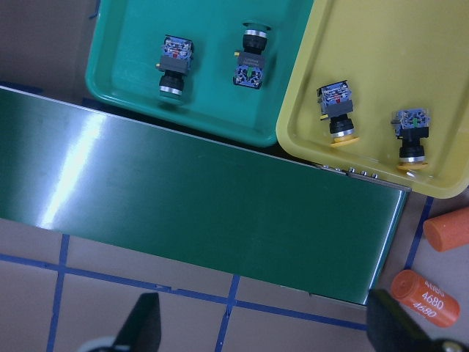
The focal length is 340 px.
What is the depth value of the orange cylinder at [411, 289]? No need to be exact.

46 cm

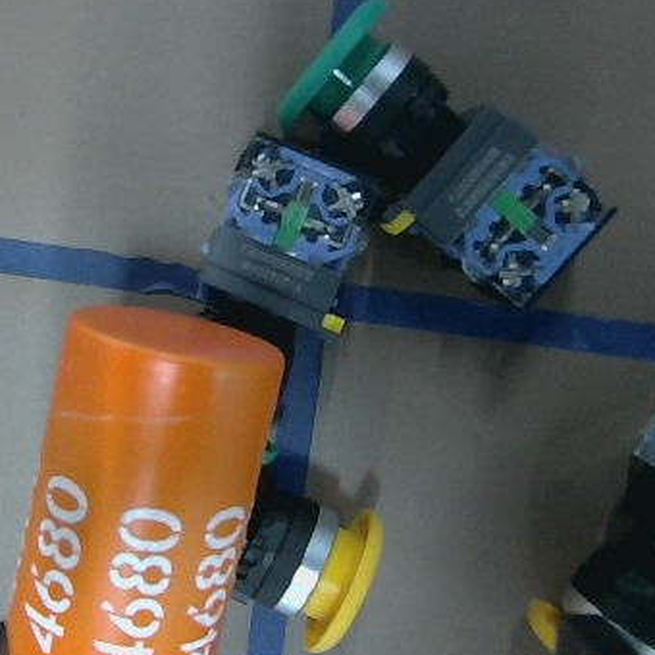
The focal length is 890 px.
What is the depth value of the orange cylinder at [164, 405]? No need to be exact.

17 cm

